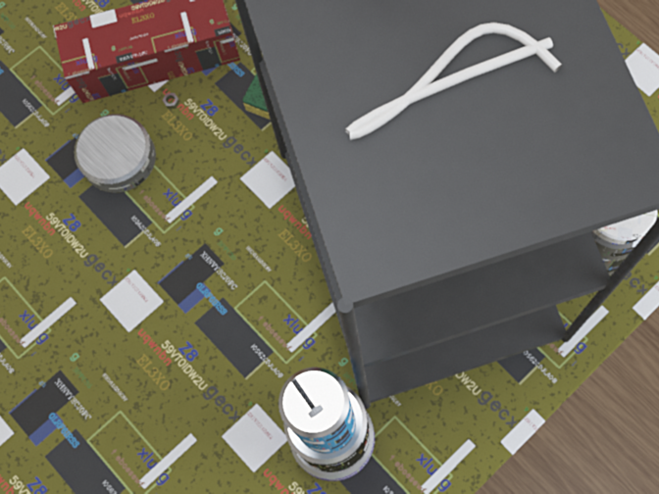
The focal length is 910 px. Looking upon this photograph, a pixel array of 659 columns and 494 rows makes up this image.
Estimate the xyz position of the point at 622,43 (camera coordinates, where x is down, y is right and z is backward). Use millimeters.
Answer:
(-241, 347, -1063)

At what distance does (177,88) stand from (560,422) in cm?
111.9

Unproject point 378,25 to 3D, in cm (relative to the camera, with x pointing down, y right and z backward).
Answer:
(-14.8, 3.3, -60.8)

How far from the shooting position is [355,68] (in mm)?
599

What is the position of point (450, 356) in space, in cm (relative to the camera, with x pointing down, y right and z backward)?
(11.5, 12.7, -94.8)

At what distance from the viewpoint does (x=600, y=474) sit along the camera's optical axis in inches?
70.15

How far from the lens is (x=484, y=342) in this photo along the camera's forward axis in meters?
0.950

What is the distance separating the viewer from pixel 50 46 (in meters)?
1.112

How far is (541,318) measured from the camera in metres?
0.954

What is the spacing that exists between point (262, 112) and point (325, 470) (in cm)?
41.5

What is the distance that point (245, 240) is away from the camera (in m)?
1.019

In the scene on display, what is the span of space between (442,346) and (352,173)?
0.418 metres

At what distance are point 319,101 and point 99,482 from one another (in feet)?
1.774

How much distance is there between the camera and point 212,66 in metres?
1.083

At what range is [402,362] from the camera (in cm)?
95.0

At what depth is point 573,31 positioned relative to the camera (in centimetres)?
59.7

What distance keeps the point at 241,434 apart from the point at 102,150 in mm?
351

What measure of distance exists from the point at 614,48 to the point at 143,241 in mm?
601
